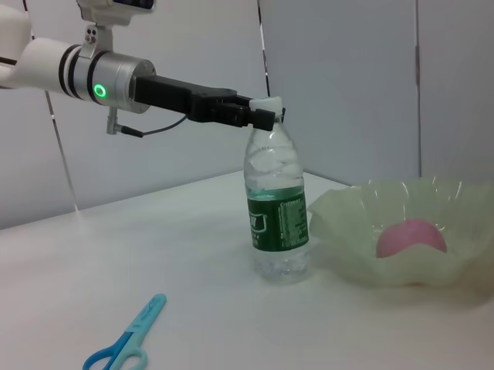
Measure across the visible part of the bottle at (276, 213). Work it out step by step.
Real size: about 18.9 cm
Edges: (267, 99), (282, 282)
Size in the image = sqrt((282 - 267)^2 + (282 - 99)^2) = 184 px
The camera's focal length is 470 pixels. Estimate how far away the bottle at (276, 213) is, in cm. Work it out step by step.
Depth = focal length * real size / size in the image = 470 * 18.9 / 184 = 48.3 cm
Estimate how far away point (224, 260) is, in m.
0.549
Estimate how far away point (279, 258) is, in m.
0.493
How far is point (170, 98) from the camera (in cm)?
45.5
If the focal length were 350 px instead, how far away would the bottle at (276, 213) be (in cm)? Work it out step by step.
Depth = focal length * real size / size in the image = 350 * 18.9 / 184 = 36.0 cm
